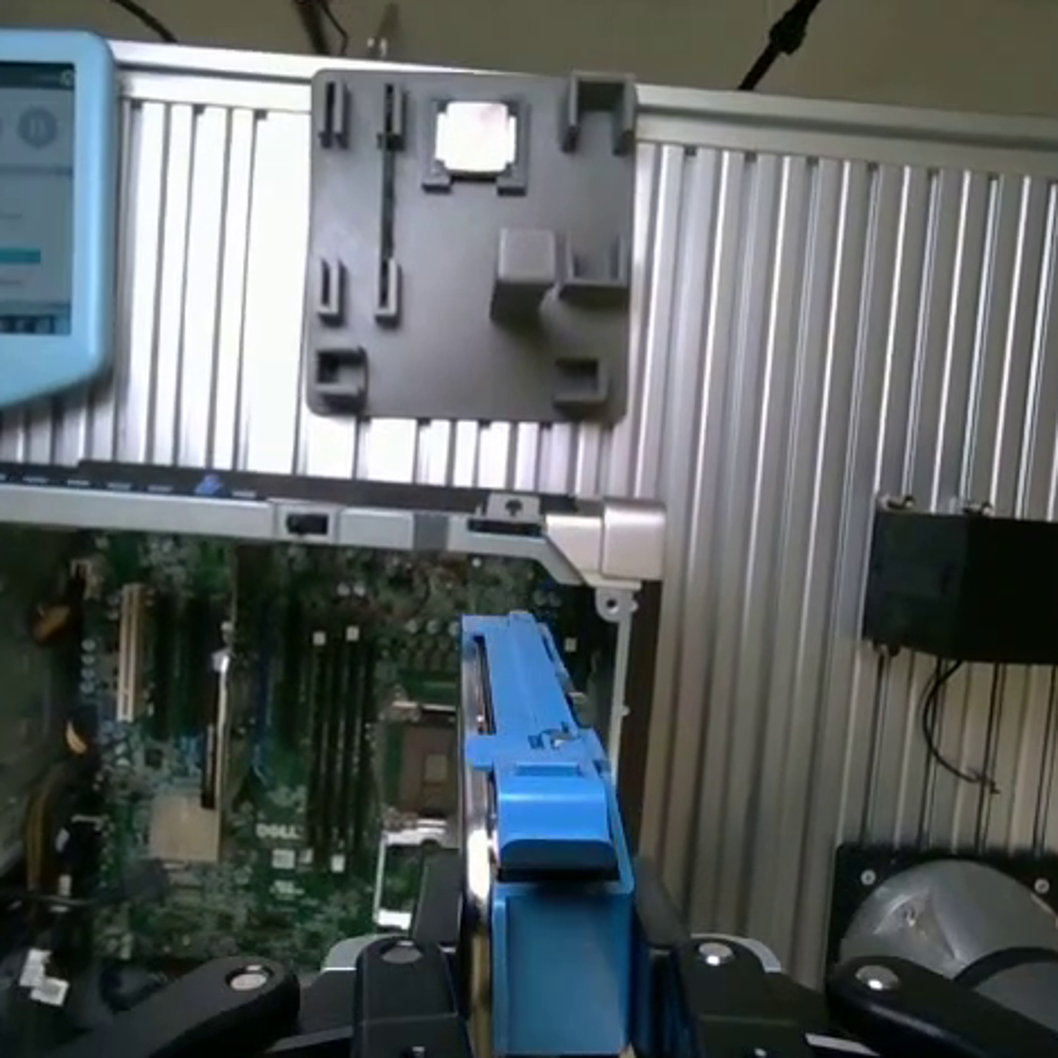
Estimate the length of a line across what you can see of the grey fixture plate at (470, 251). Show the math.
True span ≈ 21.7 cm
Opposite edges: (462, 418), (474, 75)
Span in the image = √((474 − 462)² + (418 − 75)²) = 343 px
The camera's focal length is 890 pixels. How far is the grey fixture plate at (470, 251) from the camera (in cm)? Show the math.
Distance = focal length × true span ÷ span in the image = 890 × 21.7 ÷ 343 = 56.3 cm
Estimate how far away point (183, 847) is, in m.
0.569
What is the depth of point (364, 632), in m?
0.563
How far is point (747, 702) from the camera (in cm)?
59.6
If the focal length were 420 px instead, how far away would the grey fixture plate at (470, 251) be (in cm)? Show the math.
Distance = focal length × true span ÷ span in the image = 420 × 21.7 ÷ 343 = 26.6 cm
